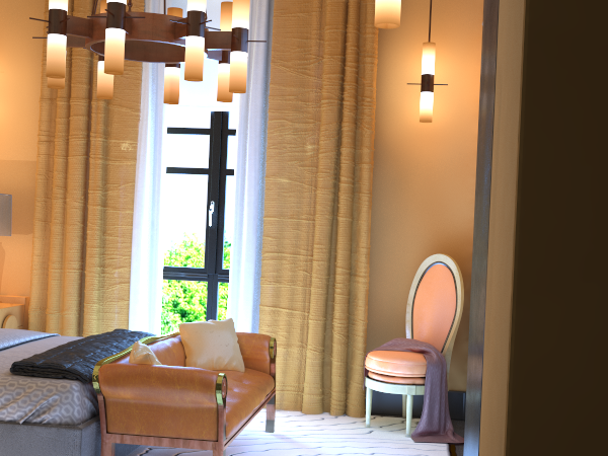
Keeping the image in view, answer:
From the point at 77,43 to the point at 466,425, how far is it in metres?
3.04

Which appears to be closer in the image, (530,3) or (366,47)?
(530,3)

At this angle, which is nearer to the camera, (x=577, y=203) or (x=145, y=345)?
(x=577, y=203)

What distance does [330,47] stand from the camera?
6.14 m

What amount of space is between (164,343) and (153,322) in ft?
4.54

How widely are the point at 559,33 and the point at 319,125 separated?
477 cm

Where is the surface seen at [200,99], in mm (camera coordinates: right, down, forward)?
(-776, -957, 6716)

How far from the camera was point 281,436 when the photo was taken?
215 inches

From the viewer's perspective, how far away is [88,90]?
6418 mm

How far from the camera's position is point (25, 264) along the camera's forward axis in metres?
6.65

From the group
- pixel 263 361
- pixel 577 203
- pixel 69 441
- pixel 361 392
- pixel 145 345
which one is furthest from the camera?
pixel 361 392

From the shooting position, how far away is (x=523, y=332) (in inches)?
58.8

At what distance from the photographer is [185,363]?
530 centimetres

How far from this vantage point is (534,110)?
1494 mm

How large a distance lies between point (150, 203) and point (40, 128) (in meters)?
0.95

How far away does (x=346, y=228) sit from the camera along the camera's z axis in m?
6.13

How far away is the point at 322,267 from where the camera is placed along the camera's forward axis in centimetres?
614

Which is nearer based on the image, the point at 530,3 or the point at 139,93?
the point at 530,3

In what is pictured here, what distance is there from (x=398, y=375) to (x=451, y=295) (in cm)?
72

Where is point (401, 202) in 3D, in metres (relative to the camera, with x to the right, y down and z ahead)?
(0.69, -0.18, 6.30)

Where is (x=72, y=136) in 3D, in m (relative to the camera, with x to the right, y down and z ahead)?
(-1.64, -0.65, 6.37)

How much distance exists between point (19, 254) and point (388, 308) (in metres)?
2.75

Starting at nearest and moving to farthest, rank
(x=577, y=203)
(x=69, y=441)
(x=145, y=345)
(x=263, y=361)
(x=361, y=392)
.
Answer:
(x=577, y=203) → (x=69, y=441) → (x=145, y=345) → (x=263, y=361) → (x=361, y=392)
